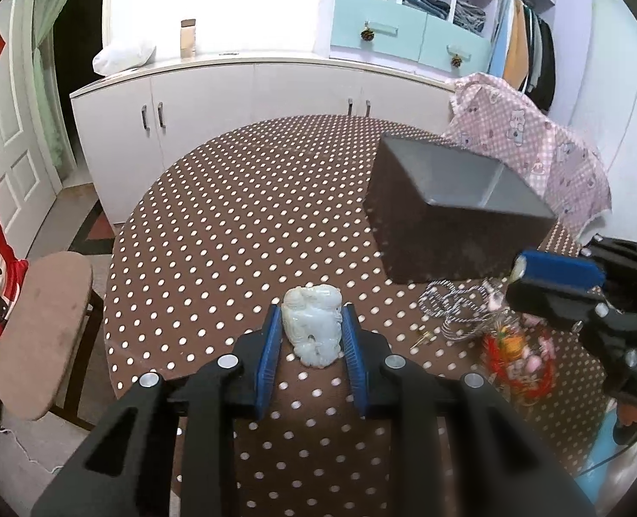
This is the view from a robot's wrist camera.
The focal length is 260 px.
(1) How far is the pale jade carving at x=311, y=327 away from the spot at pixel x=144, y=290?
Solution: About 11.1 cm.
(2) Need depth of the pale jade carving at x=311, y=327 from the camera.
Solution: About 12.0 cm.
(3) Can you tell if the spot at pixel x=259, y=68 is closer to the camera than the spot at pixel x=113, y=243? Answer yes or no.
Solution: Yes.
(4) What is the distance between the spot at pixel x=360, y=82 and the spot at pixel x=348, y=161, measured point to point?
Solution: About 69.8 cm.
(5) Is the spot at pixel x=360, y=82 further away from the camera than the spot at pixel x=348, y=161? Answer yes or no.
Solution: Yes.
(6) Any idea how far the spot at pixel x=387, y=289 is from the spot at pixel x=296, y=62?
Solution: About 84.1 cm.
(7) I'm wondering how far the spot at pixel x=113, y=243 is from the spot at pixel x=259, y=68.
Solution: About 105.7 cm.
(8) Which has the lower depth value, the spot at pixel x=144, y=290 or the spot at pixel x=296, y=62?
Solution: The spot at pixel x=144, y=290.
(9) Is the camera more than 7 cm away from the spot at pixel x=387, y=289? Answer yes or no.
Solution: Yes.
